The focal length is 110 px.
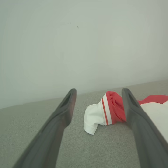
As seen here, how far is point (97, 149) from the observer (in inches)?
9.01

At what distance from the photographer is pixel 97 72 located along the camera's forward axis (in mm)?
578

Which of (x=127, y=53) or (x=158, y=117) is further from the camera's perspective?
(x=127, y=53)

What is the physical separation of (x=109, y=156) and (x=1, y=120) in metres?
0.33

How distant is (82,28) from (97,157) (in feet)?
1.53

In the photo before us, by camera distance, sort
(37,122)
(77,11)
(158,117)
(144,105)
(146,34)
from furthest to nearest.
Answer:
(146,34)
(77,11)
(37,122)
(144,105)
(158,117)

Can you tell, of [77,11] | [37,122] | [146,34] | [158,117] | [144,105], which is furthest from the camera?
[146,34]

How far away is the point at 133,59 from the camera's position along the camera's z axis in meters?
0.57

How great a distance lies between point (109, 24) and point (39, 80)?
0.41 metres

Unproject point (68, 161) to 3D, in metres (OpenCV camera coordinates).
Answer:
(-0.029, 0.145, 0.219)

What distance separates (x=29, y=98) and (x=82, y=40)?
37.5 centimetres

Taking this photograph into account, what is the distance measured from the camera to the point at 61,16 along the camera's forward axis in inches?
18.04

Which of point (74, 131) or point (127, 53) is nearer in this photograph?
point (74, 131)

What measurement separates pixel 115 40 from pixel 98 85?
0.25 m

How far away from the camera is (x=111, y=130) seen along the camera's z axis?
261 mm

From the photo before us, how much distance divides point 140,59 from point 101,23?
11.00 inches

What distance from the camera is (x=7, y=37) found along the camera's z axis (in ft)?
1.53

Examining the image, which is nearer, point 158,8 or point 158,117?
point 158,117

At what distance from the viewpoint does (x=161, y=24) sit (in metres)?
0.52

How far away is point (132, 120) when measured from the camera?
8.1 centimetres

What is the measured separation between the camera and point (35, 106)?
409mm

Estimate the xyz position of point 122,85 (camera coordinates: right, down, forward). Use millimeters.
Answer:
(218, 11, 631)

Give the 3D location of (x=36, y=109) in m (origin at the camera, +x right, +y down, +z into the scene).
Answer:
(-0.151, 0.083, 0.387)
